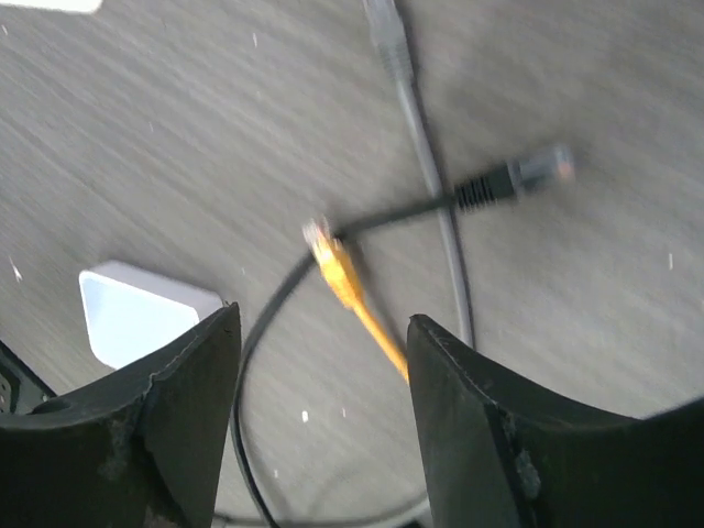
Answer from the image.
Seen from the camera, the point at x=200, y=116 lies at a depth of 244 mm.
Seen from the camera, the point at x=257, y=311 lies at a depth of 275 mm.
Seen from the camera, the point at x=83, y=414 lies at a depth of 65 mm.
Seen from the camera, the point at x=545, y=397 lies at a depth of 81 mm.
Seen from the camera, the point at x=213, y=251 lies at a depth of 273 mm.
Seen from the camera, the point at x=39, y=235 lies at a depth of 344 mm.
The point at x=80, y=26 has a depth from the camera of 259 mm.
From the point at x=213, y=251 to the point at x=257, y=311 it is 43 mm.
